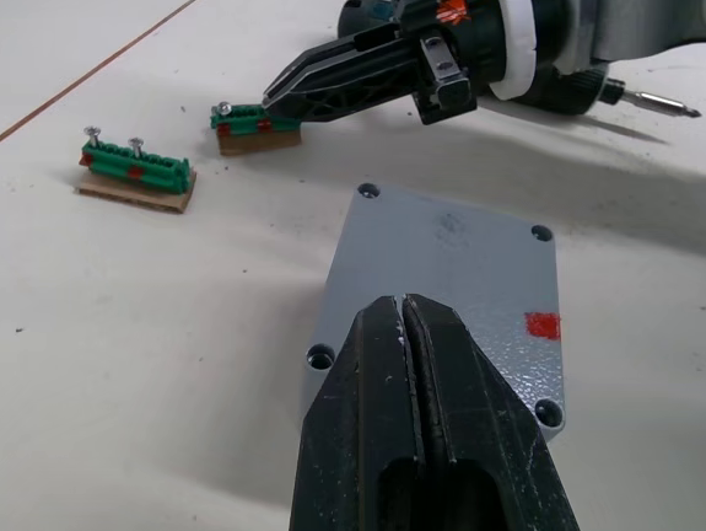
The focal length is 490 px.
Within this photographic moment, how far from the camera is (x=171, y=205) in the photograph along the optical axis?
226 millimetres

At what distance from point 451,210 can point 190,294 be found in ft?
0.369

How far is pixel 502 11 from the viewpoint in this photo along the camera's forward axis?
0.199m

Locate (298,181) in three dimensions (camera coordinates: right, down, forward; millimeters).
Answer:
(-28, -44, 253)

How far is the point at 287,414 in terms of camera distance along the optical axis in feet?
0.580

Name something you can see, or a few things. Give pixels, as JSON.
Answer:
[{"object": "matt grey painted lid", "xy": [452, 300]}]

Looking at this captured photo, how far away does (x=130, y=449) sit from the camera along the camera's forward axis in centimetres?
16.2

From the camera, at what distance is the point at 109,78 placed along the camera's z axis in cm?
29.0

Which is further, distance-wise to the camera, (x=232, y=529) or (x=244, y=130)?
(x=244, y=130)

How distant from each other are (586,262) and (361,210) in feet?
0.461

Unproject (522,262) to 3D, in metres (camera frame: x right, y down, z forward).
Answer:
(0.057, -0.001, 0.162)

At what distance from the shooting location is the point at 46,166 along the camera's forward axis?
23.8 cm

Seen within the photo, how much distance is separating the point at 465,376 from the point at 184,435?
0.132 meters

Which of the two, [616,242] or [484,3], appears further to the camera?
[616,242]

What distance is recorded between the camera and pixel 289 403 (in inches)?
7.06

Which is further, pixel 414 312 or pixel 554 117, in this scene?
pixel 554 117

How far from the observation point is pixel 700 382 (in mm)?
205
